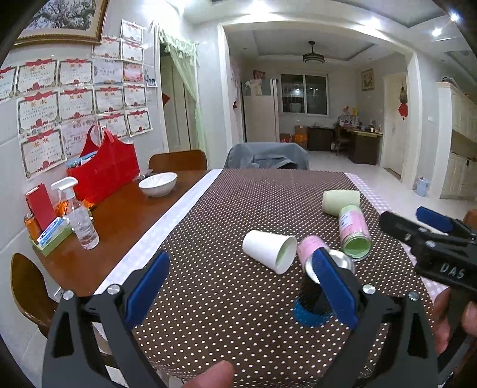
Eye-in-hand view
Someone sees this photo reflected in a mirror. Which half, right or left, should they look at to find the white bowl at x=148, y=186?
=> right
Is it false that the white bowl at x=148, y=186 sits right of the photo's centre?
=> yes
